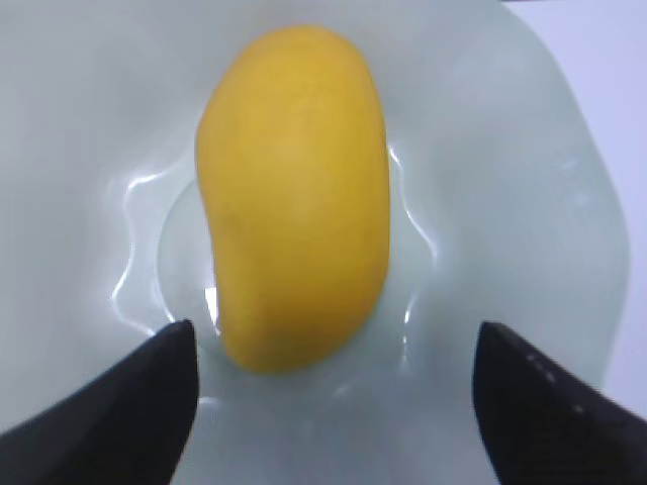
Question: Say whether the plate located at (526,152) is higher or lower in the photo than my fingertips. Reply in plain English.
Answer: The plate located at (526,152) is higher in the photo.

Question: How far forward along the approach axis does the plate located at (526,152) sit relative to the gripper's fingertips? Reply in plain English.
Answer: The along-axis distance from the fingertips to the plate located at (526,152) works out to 5.7 centimeters.

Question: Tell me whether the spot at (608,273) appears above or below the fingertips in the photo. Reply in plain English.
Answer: In the photo, the spot at (608,273) is above the fingertips.

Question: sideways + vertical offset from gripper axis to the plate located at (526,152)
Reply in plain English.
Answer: To line the gripper up with the plate located at (526,152) in its own frame, it should move 6.2 centimeters to the right and 3.7 centimeters up.

